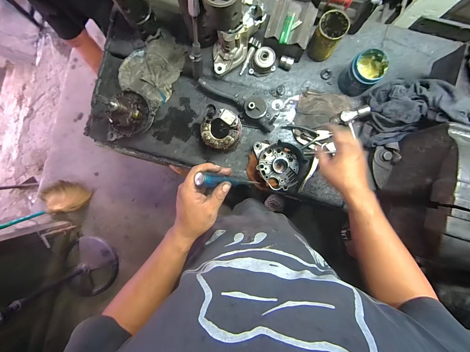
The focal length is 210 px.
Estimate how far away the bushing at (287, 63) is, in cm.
65.0
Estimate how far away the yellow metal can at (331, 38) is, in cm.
59.8
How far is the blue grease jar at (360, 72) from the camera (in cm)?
60.5
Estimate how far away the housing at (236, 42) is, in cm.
60.5
